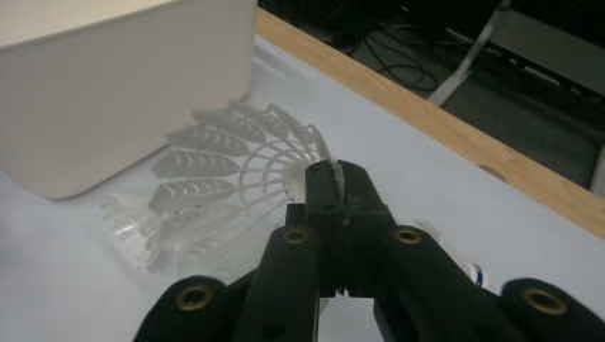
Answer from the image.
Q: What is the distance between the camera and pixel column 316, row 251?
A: about 6.8 cm
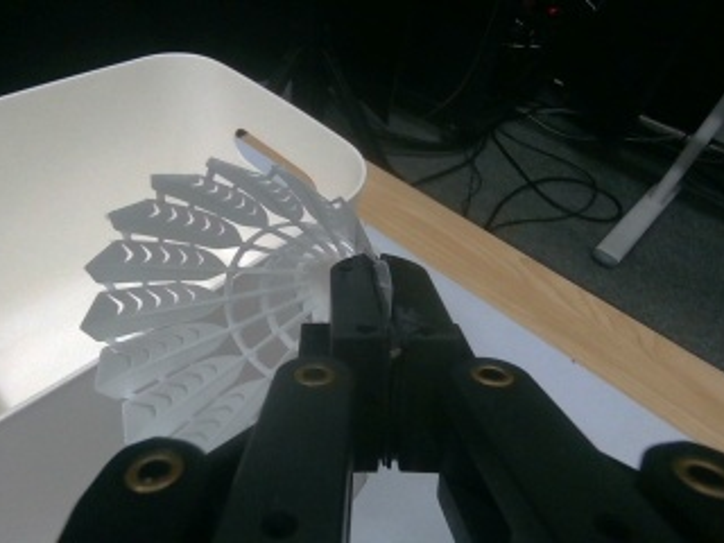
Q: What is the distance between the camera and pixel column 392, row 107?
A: about 155.7 cm
